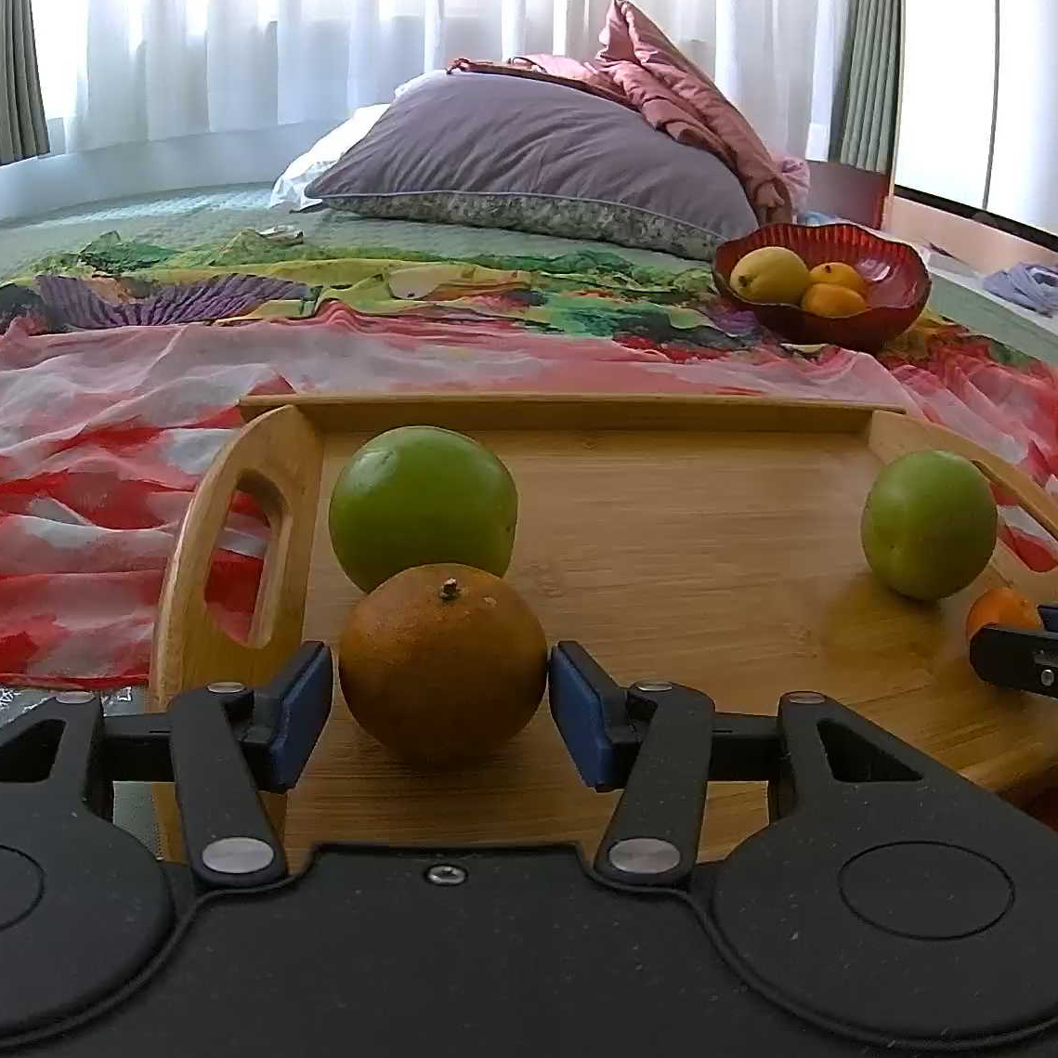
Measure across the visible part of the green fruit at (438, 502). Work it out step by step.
True size: about 5.8 cm
Opposite edges: (328, 516), (517, 493)
Apparent size = sqrt((517 - 328)^2 + (516 - 493)^2) = 190 px
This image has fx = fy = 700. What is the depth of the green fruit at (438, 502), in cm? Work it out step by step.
Depth = focal length * true size / apparent size = 700 * 5.8 / 190 = 21.4 cm
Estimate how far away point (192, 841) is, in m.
0.061
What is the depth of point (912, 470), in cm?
21.7
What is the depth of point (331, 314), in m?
0.483
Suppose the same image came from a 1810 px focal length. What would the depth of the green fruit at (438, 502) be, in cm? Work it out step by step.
Depth = focal length * true size / apparent size = 1810 * 5.8 / 190 = 55.3 cm
